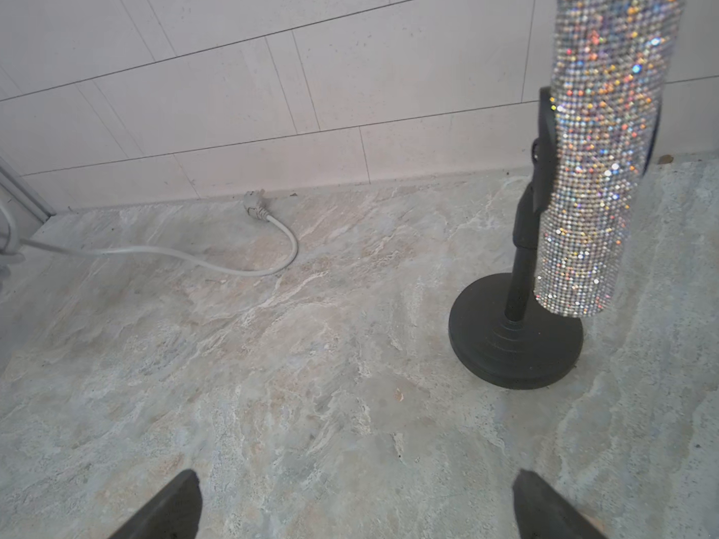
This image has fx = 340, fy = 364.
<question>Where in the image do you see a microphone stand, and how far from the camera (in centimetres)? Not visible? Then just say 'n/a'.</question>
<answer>column 514, row 336, 30 centimeters</answer>
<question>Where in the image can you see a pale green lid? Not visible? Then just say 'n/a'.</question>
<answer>n/a</answer>
